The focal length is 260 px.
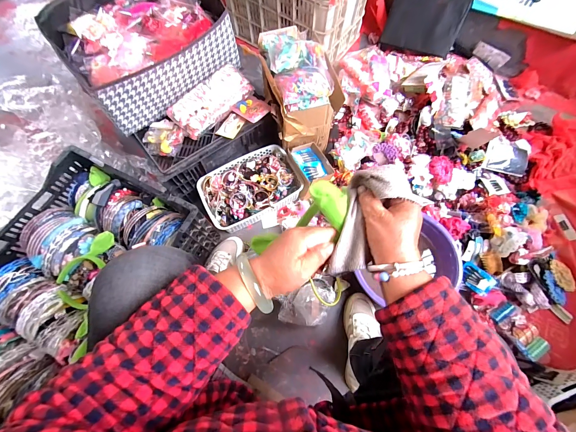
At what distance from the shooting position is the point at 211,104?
0.695 m

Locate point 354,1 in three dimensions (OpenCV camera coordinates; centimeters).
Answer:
(24.5, -78.8, 95.0)

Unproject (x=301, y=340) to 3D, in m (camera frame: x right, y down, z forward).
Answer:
(0.039, 0.349, 0.728)

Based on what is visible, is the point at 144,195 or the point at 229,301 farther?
the point at 144,195

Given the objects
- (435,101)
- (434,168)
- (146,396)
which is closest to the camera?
(146,396)

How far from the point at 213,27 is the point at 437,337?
2.563 feet

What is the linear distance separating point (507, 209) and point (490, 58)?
0.721 m

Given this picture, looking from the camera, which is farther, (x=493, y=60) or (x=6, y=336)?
(x=493, y=60)

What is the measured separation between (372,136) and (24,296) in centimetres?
109.8

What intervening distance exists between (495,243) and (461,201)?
0.164 metres

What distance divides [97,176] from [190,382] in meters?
0.681

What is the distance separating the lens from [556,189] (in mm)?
919

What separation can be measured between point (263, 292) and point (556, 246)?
1.051 metres

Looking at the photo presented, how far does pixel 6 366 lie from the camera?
0.553 m

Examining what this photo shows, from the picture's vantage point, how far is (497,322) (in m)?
0.724

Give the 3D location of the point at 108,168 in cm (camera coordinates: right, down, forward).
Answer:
(-46.6, -12.4, 67.3)

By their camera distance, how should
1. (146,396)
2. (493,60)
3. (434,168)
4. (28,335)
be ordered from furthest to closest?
1. (493,60)
2. (434,168)
3. (28,335)
4. (146,396)

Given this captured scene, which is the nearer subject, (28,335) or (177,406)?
(177,406)

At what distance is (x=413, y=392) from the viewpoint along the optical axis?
10.27 inches

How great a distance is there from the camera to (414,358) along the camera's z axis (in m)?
0.256

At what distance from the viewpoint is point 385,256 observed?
0.927 feet

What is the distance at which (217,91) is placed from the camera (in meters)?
0.701

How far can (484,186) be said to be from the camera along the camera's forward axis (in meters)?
0.857
